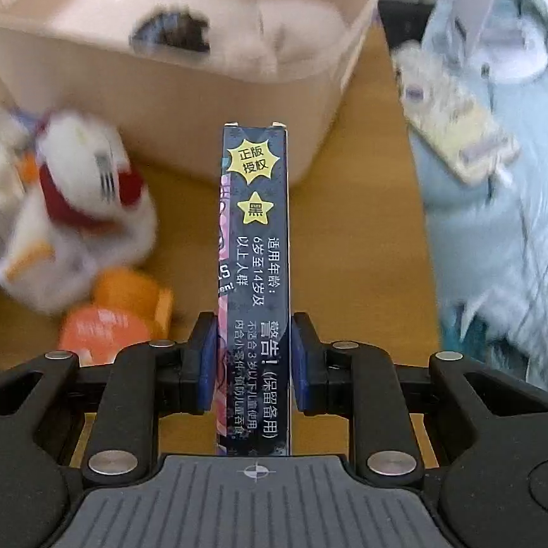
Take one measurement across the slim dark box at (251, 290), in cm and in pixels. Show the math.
Actual span ≈ 1.8 cm
Endpoints: (219, 290), (289, 290)
Apparent span = 289 − 219 = 70 px
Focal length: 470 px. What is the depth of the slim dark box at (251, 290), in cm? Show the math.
Depth = focal length × actual span / apparent span = 470 × 1.8 / 70 = 12.1 cm
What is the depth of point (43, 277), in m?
0.224
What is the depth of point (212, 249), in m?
0.279
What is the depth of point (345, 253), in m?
0.289
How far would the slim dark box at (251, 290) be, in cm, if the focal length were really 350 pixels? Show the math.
Depth = focal length × actual span / apparent span = 350 × 1.8 / 70 = 9.0 cm
